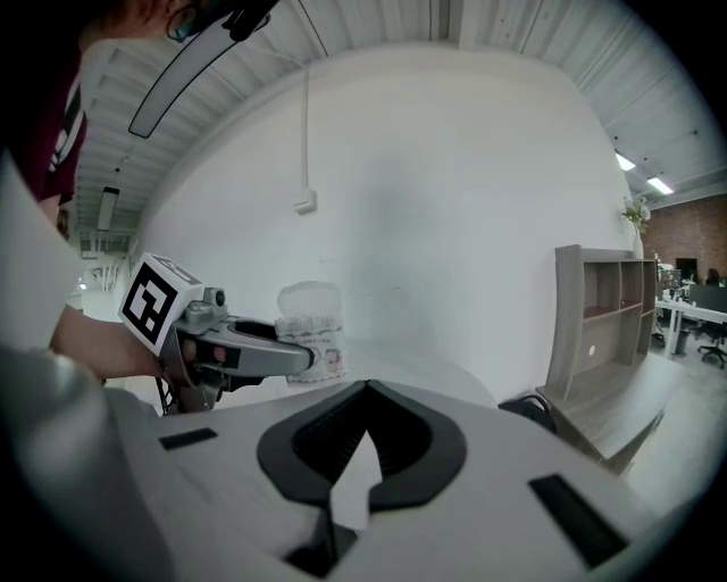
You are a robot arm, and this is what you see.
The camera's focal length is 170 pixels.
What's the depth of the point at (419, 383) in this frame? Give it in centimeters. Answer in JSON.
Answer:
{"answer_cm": 32.5}
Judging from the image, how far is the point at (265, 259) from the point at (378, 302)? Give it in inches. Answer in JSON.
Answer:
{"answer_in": 22.2}
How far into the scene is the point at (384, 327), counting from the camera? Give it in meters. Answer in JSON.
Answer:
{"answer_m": 0.640}
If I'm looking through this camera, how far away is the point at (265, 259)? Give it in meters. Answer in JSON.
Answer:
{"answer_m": 0.734}
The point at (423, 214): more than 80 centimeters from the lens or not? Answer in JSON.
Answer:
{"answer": false}
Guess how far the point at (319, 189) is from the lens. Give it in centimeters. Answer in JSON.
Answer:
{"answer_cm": 65.1}
